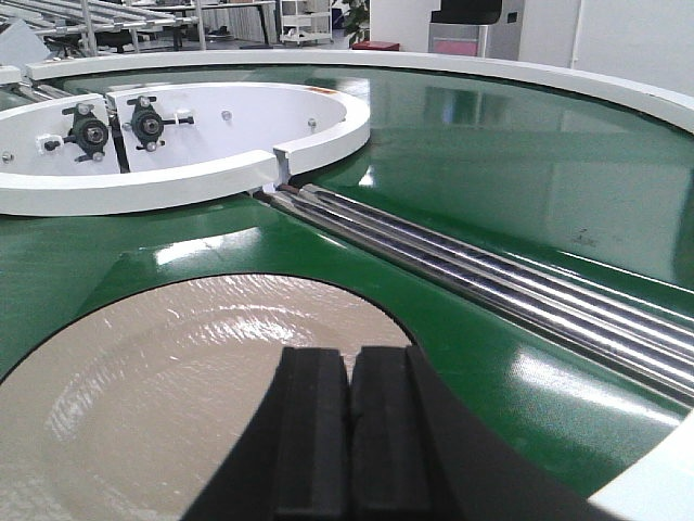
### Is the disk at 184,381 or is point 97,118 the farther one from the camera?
Point 97,118.

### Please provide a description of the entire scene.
A glossy dark green surface bears a large, flat, beige round piece and a set of parallel metallic rails running diagonally towards the right. Curved white structures stand behind them, one of which carries two dark mechanical fittings, and shelving and white walls are visible in the background. The dark fingers of a gripper extend into the view from the bottom edge.

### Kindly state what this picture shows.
The picture shows dark gripper fingers in front of a shiny green surface with a flat beige round piece, parallel metal rails and curved white structures.

